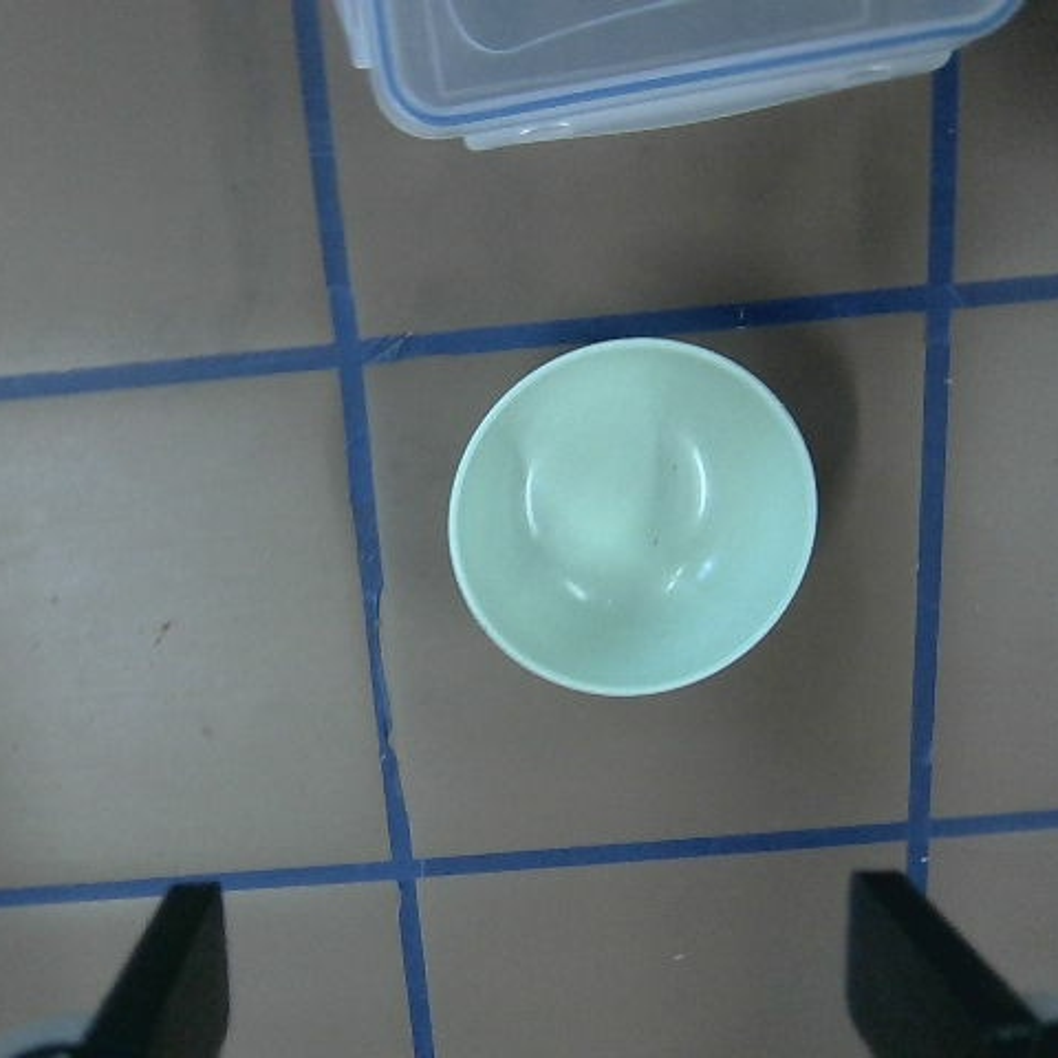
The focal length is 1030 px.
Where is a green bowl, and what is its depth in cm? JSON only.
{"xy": [633, 497], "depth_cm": 42.8}
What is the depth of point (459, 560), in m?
0.383
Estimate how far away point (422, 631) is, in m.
0.451
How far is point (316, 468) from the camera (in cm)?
43.2
